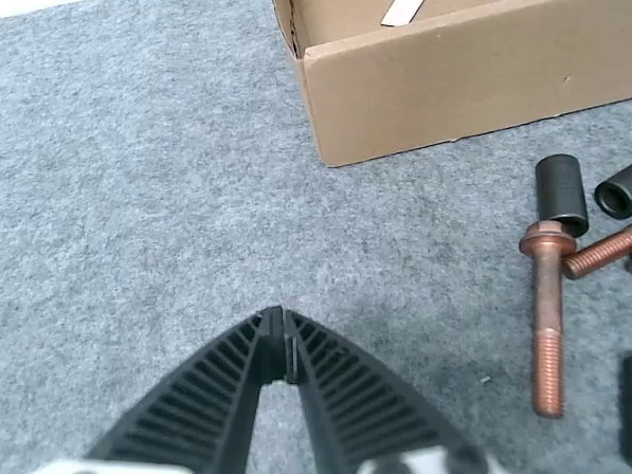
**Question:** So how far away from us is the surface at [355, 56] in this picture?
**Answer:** 19.2 cm.

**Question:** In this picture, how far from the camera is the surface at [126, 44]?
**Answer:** 34.1 cm.

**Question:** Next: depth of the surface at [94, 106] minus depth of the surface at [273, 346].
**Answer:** 19.0 cm.

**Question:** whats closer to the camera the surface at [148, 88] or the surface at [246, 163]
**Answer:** The surface at [246, 163].

